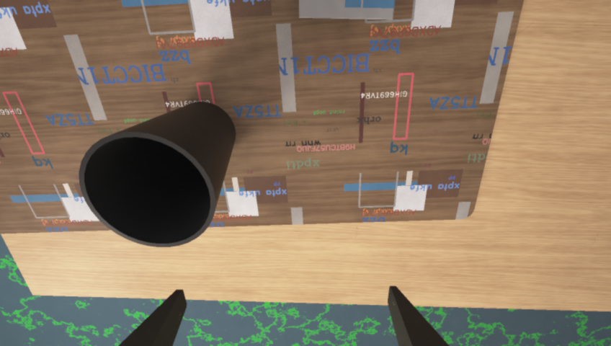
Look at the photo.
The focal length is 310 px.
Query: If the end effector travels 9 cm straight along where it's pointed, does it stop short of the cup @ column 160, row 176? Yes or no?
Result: Yes.
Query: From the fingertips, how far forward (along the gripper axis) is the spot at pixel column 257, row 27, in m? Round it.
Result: About 0.18 m.
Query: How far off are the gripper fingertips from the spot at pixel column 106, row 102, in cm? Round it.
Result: About 25 cm.
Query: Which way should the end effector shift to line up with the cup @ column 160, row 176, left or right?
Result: Left.
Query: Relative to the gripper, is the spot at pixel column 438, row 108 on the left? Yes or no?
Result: No.
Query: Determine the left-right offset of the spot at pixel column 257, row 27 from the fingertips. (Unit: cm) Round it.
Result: Left 3 cm.
